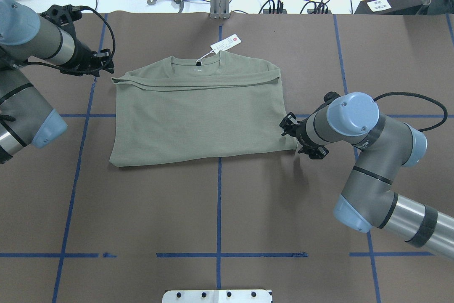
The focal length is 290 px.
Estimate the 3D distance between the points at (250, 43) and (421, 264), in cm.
81.3
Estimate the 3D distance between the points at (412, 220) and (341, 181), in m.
0.313
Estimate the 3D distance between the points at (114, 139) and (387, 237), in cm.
80.1
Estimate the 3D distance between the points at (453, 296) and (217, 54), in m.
0.938
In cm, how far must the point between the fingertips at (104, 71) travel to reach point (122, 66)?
15.3
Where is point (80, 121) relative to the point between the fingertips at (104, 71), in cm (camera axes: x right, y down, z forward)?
-10.4, 13.0, 7.3
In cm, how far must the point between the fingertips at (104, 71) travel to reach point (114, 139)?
19.3
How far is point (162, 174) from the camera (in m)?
0.831
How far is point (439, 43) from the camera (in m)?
0.999
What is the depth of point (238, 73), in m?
0.946
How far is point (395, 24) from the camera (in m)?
1.030
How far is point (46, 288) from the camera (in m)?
0.725
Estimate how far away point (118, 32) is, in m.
0.999
